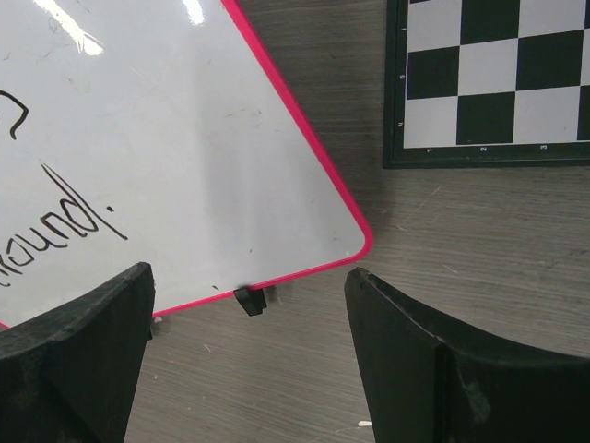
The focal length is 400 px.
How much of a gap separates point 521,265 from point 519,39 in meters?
0.15

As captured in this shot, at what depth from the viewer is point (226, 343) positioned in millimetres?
385

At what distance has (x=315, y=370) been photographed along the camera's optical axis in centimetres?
35.6

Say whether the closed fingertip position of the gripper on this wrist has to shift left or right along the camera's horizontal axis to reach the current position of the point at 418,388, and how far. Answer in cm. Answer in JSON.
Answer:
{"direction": "right", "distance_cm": 4.3}

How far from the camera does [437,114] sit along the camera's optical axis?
0.974ft

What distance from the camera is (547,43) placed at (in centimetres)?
27.2

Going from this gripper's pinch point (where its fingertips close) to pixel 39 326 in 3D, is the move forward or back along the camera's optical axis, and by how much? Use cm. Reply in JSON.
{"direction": "back", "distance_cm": 6.5}

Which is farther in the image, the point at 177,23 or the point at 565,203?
the point at 565,203

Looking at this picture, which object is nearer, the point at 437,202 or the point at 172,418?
the point at 437,202

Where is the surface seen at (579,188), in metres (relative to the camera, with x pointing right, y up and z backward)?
(0.193, 0.022, -0.290)

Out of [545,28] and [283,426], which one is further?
[283,426]

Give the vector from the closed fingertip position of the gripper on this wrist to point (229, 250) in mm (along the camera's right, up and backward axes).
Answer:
(-33, -2, -152)

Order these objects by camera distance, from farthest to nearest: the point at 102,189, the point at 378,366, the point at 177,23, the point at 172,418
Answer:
1. the point at 172,418
2. the point at 102,189
3. the point at 177,23
4. the point at 378,366

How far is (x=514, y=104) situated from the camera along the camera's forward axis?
0.28 m

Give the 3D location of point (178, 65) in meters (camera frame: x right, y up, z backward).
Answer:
(-0.060, 0.080, -0.200)

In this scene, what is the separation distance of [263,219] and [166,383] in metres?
0.25

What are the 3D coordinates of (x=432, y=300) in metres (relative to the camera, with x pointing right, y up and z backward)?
(0.107, -0.062, -0.323)

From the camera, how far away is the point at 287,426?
366 millimetres

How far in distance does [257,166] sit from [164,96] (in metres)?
0.07

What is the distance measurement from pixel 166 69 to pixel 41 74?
71mm

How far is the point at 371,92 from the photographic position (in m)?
0.33

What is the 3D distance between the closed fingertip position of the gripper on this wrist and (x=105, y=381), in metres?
0.06

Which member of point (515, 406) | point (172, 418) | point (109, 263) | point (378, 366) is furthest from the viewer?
point (172, 418)

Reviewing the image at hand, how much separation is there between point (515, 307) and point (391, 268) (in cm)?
9.1

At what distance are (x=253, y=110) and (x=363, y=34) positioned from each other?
0.547 ft

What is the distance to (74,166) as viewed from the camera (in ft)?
0.82

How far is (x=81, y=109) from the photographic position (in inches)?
8.63
